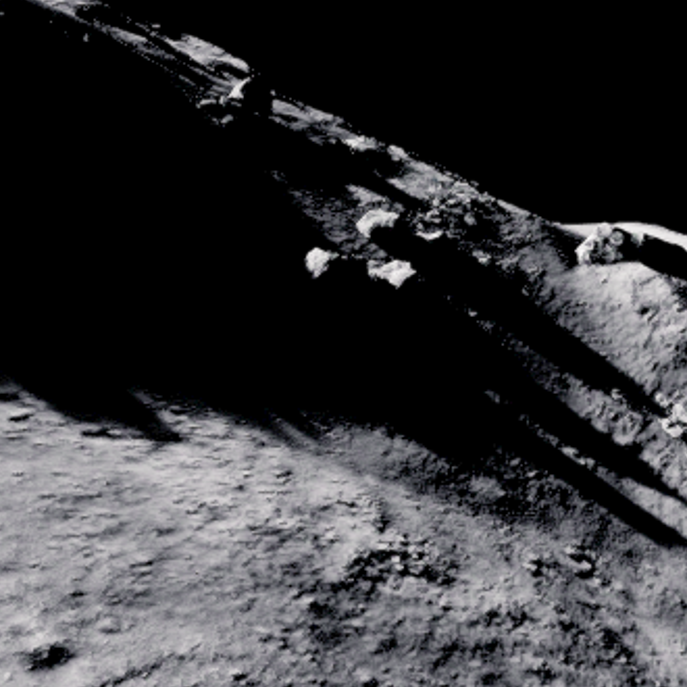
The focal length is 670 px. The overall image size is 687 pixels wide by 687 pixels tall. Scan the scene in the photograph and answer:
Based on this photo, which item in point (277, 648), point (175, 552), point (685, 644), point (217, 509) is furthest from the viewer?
point (685, 644)

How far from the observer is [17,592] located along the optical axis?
11.0 meters

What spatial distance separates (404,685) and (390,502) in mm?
8210

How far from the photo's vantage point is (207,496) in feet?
54.5

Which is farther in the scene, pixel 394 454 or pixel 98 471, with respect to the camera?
pixel 394 454

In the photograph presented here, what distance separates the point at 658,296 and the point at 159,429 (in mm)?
37769

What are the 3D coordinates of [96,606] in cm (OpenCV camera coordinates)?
(-445, 471, 1156)

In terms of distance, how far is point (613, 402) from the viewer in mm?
37645

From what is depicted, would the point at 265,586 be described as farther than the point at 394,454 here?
No

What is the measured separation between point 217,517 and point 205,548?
1.39 m

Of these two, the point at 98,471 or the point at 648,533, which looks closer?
the point at 98,471

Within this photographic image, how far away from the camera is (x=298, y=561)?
52.4 ft

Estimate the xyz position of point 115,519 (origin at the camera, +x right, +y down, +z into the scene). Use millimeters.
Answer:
(-5003, 3821, 14023)

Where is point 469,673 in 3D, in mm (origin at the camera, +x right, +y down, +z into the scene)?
(2616, 7249, 15503)

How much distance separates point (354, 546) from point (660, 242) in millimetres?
42133

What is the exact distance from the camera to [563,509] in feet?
94.0

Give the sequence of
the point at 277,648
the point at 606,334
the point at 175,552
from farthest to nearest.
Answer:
the point at 606,334 → the point at 175,552 → the point at 277,648

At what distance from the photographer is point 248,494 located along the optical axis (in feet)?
58.0

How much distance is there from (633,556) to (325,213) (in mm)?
24743

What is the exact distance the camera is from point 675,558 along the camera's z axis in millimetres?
29640

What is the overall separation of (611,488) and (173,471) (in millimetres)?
22248

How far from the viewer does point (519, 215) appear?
50.6 metres

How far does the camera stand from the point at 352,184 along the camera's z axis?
48.3m
